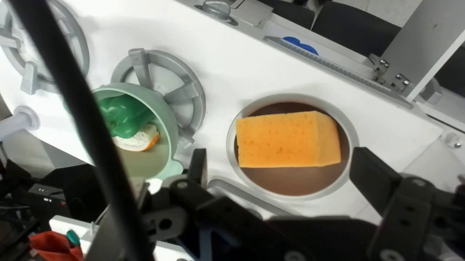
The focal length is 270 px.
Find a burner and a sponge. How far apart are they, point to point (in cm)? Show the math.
Burner: at (150, 68), depth ~ 32.7 cm
Sponge: at (288, 140), depth ~ 29.1 cm
Gap in the image plane ~ 18.3 cm
Depth gap = 32.7 - 29.1 = 3.6 cm
Distance = sqrt(gap in the image plane**2 + depth gap**2) = sqrt(18.3**2 + 3.6**2) = 18.7 cm
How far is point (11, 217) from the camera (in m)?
1.663
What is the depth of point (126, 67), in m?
0.329
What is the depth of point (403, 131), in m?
0.303
